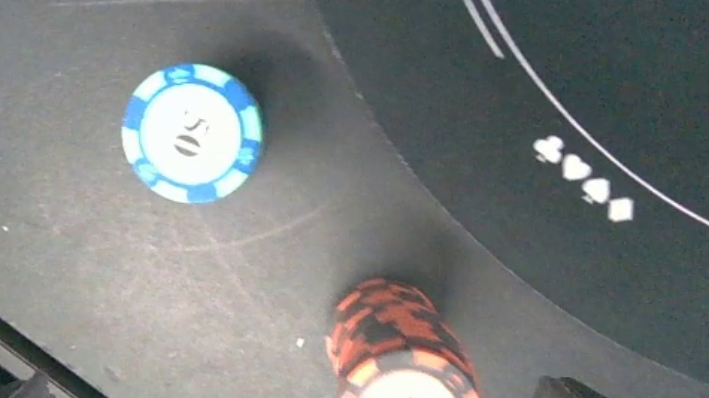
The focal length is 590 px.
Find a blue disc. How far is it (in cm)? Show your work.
Location: (190, 121)
Edge pixels: (121, 134), (261, 134)
Size in pixels = 261 - 121 = 140 px
Actual size ≈ 4.1 cm
Distance from the camera = focal length × actual size / size in pixels = 590 × 4.1 / 140 = 17.3 cm
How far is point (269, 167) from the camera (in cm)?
20.9
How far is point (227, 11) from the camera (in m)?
0.201
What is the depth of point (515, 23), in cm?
19.2
